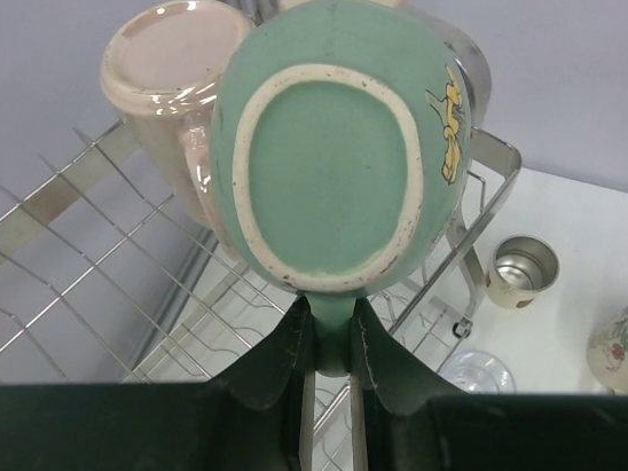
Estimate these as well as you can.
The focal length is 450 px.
- Which fits the blank to make this false, farther from or closer to: 'the beige cup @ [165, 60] is ___ the camera than the teal mug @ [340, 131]'? Format: JSON
- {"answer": "closer to"}
- To get rid of the beige cup with a single half-width crop, which side should I cut away, right or left? Format: JSON
- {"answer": "left"}
- Hit the beige cup sideways toward the farthest side edge of the frame. Which way is that, right or left? Format: JSON
- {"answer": "right"}
- With a dark bar growing down from the image's top, would the beige cup stay uncovered longer than the teal mug? Format: JSON
- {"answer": "no"}
- Towing the teal mug and the beige cup away from the lens together, is the beige cup the trailing one? Format: JSON
- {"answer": "no"}
